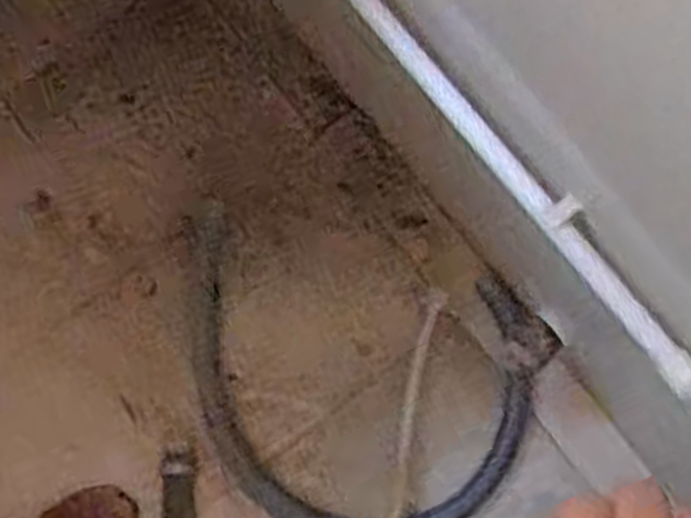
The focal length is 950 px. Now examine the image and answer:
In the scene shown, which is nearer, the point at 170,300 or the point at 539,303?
the point at 539,303

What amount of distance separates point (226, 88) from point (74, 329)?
0.37 metres

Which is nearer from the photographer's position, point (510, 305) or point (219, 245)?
point (510, 305)

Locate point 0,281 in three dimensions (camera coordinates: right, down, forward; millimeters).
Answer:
(-446, 29, 1264)

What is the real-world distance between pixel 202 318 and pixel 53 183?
26.7cm

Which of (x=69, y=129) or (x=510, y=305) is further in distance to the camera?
(x=69, y=129)

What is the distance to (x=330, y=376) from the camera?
1179 mm

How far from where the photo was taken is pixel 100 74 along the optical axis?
1.26 m

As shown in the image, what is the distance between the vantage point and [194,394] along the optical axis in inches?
47.23

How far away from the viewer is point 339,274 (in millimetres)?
1212

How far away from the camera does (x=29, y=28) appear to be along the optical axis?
4.055ft

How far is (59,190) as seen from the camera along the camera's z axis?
1.27 m

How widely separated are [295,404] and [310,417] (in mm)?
26

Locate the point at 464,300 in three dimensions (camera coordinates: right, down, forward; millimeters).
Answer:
(144, 50, 1145)

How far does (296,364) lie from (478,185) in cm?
31.6

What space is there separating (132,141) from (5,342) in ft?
1.00

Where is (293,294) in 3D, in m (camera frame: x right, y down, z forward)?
(-0.066, 0.046, 1.221)

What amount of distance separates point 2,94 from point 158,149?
208 millimetres

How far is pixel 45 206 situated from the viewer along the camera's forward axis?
4.171 ft

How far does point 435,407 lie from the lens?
112.9 centimetres

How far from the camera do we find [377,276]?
3.929 feet
